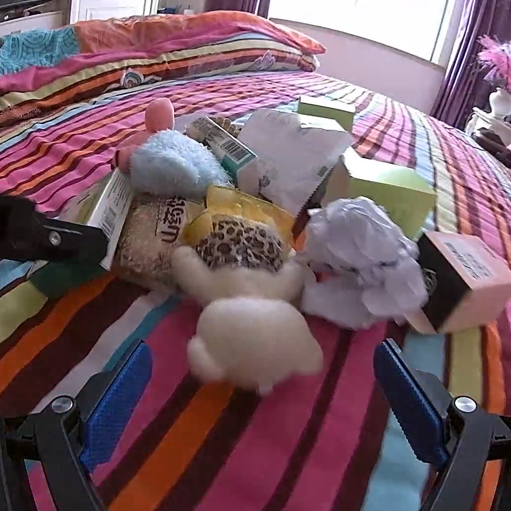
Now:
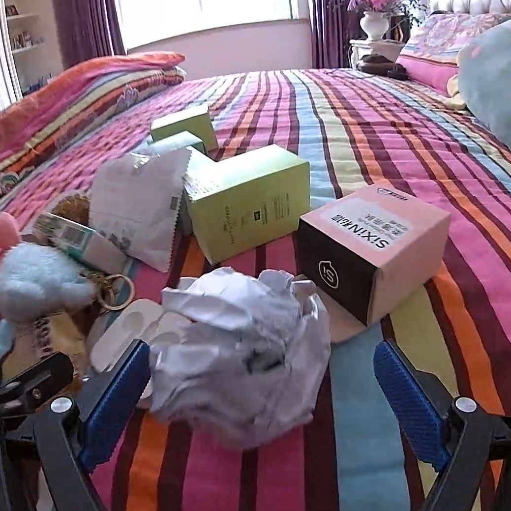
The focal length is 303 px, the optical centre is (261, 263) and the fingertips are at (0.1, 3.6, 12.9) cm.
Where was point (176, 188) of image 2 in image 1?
[329, 161]
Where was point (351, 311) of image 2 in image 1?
[428, 317]
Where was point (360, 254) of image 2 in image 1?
[460, 274]
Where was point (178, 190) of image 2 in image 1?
[330, 163]
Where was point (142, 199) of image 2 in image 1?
[294, 155]
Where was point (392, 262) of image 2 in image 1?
[479, 291]
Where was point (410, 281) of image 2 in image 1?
[475, 317]
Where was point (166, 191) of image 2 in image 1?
[319, 159]
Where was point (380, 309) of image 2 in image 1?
[450, 325]
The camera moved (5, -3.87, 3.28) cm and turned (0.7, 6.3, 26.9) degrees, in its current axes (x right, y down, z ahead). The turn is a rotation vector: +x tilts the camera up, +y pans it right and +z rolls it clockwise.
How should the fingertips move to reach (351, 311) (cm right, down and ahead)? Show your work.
Same point in image 1: (428, 317)
Lens distortion: too large to triangulate
Depth by eye ≈ 15.8 cm
Right of the camera ≈ 4.9 cm
Down from the camera ≈ 2.6 cm
Offset = (right, down, depth) - fingertips = (4.9, 2.6, 15.8) - (0.1, 3.6, 12.9) = (4.8, -1.0, 2.9) cm
Is that point where the fingertips would close? no
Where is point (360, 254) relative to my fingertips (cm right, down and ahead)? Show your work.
Same point in image 1: (460, 274)
Lens distortion: too large to triangulate
Depth by eye ≈ 13.7 cm
Right of the camera = (x - centre x) * depth / focal length = (360 - 261) * 13.7 / 303 = 4.5 cm
Down from the camera = (y - centre y) * depth / focal length = (254 - 263) * 13.7 / 303 = -0.4 cm
Offset = (right, down, depth) - fingertips = (4.5, -0.4, 13.7) - (0.1, 3.6, 12.9) = (4.4, -4.0, 0.8) cm
Is that point where the fingertips would close? no
